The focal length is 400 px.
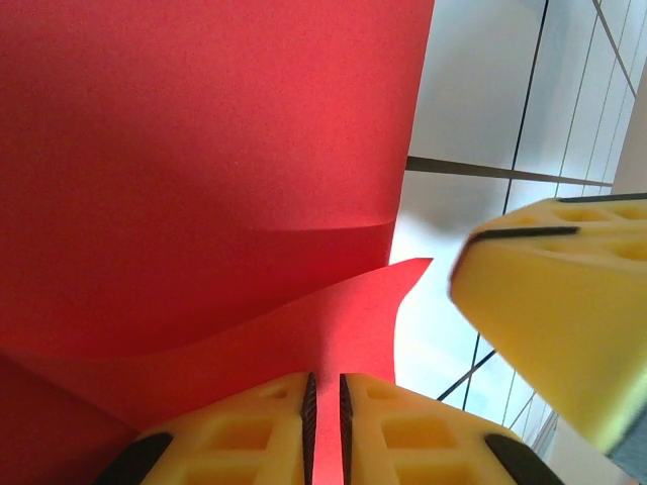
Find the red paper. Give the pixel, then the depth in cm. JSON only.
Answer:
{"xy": [344, 323], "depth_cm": 10.3}

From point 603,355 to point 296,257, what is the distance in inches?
2.31

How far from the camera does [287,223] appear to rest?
8.2 centimetres

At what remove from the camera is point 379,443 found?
0.062m

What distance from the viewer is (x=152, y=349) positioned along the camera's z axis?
0.213 ft

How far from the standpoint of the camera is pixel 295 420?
69 mm

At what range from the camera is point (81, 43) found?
0.158 feet

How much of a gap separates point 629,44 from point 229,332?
1.415 ft

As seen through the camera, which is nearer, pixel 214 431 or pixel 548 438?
pixel 214 431

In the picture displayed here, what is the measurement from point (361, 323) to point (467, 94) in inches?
3.26

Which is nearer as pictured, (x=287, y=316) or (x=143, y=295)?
(x=143, y=295)

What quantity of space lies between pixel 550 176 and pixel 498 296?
195mm

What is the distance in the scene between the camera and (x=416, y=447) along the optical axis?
70 millimetres

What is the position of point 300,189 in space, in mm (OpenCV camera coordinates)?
(-4, -11, 82)

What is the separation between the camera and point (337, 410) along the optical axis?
0.355ft

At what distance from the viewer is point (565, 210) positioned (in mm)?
97

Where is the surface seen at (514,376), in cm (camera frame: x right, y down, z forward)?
(14.0, 9.6, 28.9)
